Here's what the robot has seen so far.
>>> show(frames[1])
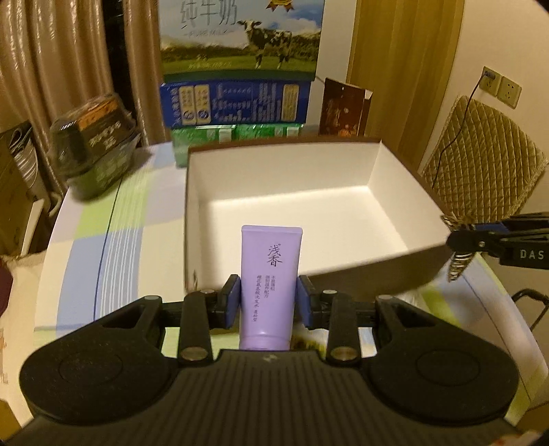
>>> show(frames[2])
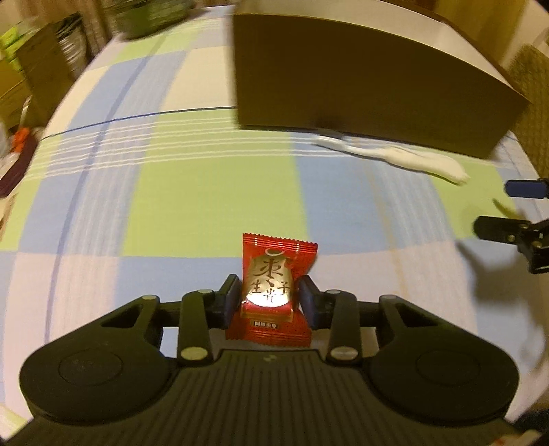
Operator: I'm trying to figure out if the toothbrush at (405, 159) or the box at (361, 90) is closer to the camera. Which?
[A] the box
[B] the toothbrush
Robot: A
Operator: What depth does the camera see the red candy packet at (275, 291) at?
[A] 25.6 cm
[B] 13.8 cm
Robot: B
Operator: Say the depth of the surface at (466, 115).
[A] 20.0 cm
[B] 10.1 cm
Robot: A
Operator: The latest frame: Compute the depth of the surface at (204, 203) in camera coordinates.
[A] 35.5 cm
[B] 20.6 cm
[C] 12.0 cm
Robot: B
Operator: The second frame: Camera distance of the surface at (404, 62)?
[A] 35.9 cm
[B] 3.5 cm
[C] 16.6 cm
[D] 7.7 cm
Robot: C
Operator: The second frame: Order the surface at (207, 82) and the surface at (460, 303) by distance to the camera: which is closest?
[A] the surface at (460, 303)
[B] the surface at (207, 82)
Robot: A
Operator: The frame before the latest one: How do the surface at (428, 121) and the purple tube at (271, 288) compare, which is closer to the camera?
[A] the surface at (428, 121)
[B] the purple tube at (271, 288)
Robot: B
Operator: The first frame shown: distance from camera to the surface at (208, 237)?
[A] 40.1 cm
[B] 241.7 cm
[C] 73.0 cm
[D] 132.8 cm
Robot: A
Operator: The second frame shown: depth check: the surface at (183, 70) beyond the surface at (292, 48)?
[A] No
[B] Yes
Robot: B
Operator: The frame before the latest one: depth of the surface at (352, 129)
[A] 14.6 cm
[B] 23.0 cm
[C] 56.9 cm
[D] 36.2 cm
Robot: C
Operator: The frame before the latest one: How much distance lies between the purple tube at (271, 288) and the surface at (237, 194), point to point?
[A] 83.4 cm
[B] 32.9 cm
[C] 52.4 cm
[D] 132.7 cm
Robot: B
